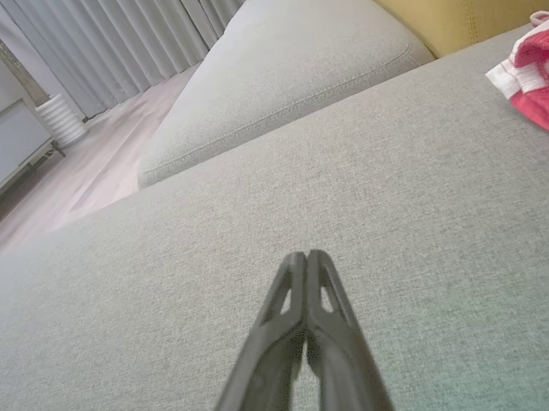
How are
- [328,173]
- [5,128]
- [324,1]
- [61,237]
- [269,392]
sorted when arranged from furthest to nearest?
1. [5,128]
2. [324,1]
3. [61,237]
4. [328,173]
5. [269,392]

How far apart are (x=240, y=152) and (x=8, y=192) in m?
3.298

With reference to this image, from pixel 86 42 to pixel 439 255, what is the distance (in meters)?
4.286

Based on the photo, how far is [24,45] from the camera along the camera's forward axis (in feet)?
12.181

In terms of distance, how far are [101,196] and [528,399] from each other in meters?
1.991

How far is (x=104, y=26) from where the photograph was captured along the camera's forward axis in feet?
12.103

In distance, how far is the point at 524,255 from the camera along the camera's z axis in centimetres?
16.7

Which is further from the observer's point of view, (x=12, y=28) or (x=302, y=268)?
(x=12, y=28)

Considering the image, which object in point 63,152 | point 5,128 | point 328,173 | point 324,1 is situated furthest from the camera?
point 63,152

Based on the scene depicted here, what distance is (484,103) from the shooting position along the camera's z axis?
27.2cm

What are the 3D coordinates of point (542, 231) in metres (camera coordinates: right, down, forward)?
(0.125, 0.012, 0.172)

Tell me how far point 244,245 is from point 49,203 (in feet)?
7.631

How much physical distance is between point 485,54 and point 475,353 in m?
0.300

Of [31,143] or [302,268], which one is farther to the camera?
[31,143]

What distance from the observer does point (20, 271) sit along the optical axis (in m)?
0.467

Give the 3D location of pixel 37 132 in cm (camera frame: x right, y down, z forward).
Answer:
(-172.9, -53.4, 299.3)

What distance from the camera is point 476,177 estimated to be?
0.710ft

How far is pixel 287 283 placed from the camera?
3.59 inches

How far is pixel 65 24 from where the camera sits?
369.2 centimetres

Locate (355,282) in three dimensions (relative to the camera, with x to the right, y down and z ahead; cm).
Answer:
(4.3, 4.0, 20.0)

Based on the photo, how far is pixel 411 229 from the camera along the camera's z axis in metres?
0.209

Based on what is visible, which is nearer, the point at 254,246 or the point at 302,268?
the point at 302,268

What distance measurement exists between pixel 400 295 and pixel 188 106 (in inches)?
27.63
